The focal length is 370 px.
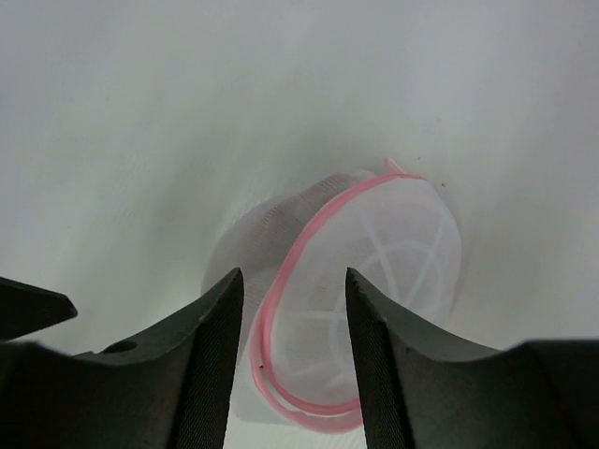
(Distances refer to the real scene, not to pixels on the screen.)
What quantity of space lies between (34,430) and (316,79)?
1.046 feet

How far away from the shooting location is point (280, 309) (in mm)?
188

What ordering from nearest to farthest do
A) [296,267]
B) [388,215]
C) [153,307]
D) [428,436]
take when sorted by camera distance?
[428,436] → [296,267] → [388,215] → [153,307]

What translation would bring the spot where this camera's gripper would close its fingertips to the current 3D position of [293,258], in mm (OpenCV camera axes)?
(0, -4, 41)

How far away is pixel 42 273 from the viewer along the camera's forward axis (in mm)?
345

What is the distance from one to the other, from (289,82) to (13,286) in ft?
0.824

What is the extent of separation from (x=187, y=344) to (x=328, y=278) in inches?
5.04

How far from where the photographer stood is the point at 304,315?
195 millimetres

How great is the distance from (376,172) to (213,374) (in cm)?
24.3

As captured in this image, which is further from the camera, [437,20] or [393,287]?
[437,20]

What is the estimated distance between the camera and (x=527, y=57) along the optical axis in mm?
292

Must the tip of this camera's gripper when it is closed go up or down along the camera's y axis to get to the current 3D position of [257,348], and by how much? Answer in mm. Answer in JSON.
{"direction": "down", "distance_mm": 42}

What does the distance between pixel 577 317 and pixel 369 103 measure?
0.768 feet

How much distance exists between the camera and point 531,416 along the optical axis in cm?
3.7

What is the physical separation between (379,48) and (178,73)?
18.2 centimetres

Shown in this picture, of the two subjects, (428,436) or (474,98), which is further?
(474,98)

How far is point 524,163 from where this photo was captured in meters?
0.288

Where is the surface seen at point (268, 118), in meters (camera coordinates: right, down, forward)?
(-0.026, -0.094, 0.321)

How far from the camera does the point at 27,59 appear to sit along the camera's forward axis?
0.361 metres

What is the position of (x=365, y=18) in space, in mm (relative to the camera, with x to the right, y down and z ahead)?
(58, -179, 313)

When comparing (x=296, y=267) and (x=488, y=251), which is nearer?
(x=296, y=267)

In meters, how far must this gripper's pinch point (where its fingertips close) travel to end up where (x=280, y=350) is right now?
0.062

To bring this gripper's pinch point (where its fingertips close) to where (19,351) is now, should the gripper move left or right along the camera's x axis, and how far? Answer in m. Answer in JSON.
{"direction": "left", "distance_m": 0.025}

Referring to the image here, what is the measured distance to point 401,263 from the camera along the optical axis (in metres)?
0.212

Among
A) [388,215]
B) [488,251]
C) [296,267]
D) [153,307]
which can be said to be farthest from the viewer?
[153,307]

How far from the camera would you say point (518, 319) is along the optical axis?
28.2 centimetres

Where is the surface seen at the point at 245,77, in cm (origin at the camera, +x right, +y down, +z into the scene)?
(-4.7, -13.3, 32.6)
